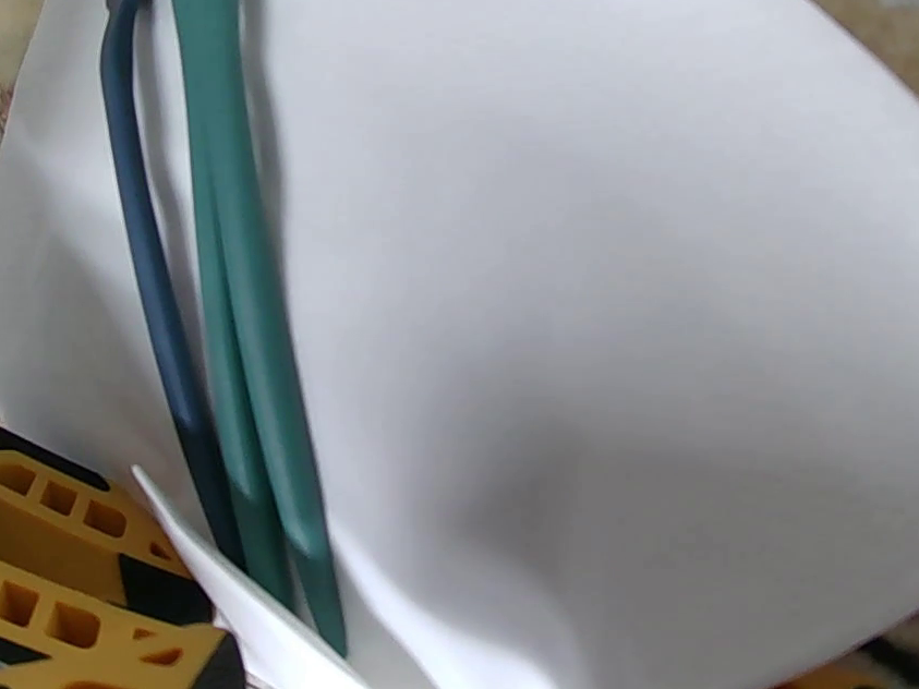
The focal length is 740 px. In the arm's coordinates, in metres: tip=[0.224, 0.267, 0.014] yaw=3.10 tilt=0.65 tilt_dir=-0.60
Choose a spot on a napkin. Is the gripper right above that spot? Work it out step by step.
Napkin: pixel (624, 224)
Spot straight below the gripper: (493, 569)
Offset right in the image ≈ 0.016 m
Offset up in the image ≈ 0.052 m
Image right, in the arm's axes = (cos(yaw), sin(yaw)) = (cos(3.10), sin(3.10)) = (-0.999, 0.042)
Image up, in the arm's axes = (-sin(yaw), cos(yaw)) = (-0.042, -0.999)
Move = offset right × image right + offset up × image up = 0.016 × (-0.999, 0.042) + 0.052 × (-0.042, -0.999) = (-0.018, -0.051) m
Goal = tip + move = (0.224, 0.267) + (-0.018, -0.051) = (0.206, 0.216) m
Distance to move = √((-0.018)² + (-0.051)²) = 0.054 m
Lined up (within 0.02 m)? 0.054 ≥ 0.02, so no
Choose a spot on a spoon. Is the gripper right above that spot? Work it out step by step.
Spoon: pixel (227, 170)
Spot straight below the gripper: (493, 569)
Offset right in the image ≈ -0.043 m
Offset up in the image ≈ 0.057 m
Image right, in the arm's axes = (cos(yaw), sin(yaw)) = (cos(3.10), sin(3.10)) = (-0.999, 0.042)
Image up, in the arm's axes = (-sin(yaw), cos(yaw)) = (-0.042, -0.999)
Move = offset right × image right + offset up × image up = -0.043 × (-0.999, 0.042) + 0.057 × (-0.042, -0.999) = (0.041, -0.059) m
Goal = tip + move = (0.224, 0.267) + (0.041, -0.059) = (0.265, 0.208) m
Distance to move = √(0.041² + (-0.059)²) = 0.072 m
Lined up (within 0.02 m)? 0.072 ≥ 0.02, so no
